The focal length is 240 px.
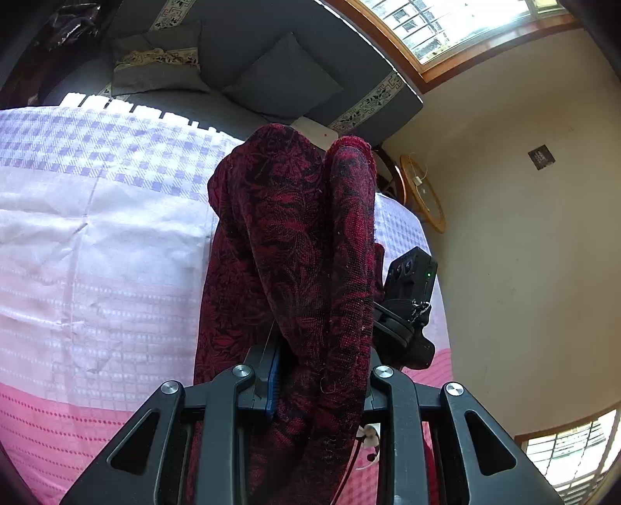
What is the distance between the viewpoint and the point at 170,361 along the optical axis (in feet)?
0.57

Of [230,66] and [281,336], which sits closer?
[281,336]

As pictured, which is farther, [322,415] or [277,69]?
[277,69]

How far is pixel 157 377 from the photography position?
15.9 cm

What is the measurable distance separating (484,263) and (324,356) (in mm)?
1441

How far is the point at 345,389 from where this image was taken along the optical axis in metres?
0.07

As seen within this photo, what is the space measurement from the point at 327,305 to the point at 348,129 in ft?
3.53

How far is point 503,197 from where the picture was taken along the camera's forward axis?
1.03m

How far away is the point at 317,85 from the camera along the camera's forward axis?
695 mm

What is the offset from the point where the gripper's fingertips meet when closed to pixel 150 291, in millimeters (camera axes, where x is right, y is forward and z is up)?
(-145, 49, 7)

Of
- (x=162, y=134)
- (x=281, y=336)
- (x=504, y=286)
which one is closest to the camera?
(x=281, y=336)

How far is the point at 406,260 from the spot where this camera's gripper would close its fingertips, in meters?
0.15

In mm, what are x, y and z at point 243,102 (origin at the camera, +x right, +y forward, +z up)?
(-238, 698, 575)

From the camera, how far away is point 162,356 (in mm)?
170

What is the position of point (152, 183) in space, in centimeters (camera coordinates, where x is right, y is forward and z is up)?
(-17.4, 21.1, 8.7)

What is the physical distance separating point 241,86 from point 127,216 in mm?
754

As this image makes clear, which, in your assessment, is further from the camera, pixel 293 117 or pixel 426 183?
pixel 426 183

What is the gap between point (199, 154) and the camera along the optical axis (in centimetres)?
26.4

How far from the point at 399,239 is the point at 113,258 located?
547 mm

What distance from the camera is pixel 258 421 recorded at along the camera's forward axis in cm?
6.5

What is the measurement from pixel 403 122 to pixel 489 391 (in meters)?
1.51

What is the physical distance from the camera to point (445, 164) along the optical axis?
1332 mm

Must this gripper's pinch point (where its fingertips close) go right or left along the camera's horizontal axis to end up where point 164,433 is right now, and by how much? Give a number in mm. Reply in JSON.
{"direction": "left", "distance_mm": 41}

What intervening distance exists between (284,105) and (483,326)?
145.1cm

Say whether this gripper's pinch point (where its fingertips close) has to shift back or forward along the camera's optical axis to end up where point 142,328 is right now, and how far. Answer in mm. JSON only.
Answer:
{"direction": "forward", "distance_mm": 35}

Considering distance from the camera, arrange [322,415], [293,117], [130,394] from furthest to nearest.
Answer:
[293,117] → [130,394] → [322,415]

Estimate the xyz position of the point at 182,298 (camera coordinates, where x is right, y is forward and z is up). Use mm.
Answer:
(-120, 200, -35)
